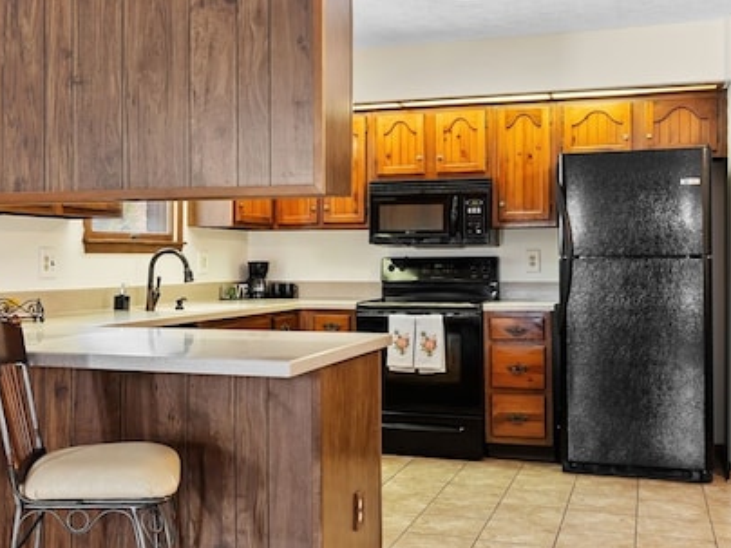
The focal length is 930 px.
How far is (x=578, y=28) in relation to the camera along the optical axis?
5.15 m

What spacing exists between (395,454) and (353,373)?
2.61m

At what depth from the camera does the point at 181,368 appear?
8.21 feet

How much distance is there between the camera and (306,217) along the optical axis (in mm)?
5865

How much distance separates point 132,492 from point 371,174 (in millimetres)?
3652

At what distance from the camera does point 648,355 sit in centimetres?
486

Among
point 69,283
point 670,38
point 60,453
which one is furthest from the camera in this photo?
point 670,38

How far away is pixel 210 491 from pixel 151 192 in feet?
3.01

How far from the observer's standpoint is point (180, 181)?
2.82 m

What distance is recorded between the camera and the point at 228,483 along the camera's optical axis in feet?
8.73

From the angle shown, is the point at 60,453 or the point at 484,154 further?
the point at 484,154

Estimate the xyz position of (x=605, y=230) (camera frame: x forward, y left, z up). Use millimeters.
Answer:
(4908, -1236, 226)

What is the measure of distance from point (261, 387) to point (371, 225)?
10.2ft

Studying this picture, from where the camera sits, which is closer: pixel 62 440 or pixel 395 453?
pixel 62 440

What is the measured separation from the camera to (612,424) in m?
4.92

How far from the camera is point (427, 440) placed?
5.31m

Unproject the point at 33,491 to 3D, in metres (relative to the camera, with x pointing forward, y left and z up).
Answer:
(2.29, 0.83, -0.54)

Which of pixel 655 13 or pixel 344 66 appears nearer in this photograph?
pixel 344 66

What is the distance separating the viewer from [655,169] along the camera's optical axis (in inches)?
190

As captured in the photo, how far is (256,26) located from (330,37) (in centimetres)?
22

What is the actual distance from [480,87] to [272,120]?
2914 mm

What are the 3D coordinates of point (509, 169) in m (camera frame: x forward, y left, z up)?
(5.45, -0.83, 0.61)

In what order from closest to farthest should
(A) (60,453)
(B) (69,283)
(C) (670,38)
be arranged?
(A) (60,453) → (B) (69,283) → (C) (670,38)
